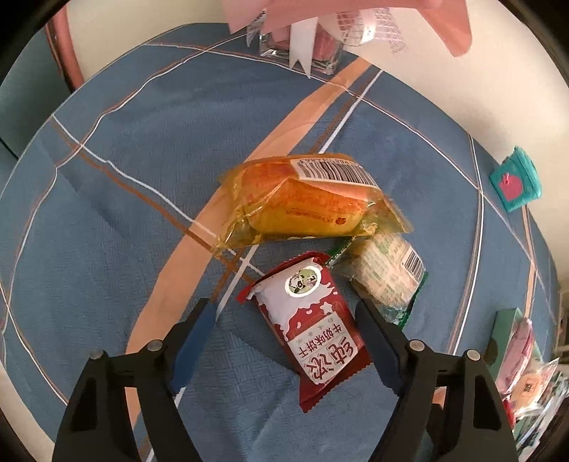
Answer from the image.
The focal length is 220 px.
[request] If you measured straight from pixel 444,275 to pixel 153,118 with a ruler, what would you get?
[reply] 309 mm
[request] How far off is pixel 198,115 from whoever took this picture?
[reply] 164 mm
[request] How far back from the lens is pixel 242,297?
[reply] 127 mm
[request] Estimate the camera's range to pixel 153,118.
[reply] 159 mm
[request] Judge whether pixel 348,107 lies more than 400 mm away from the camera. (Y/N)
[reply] N
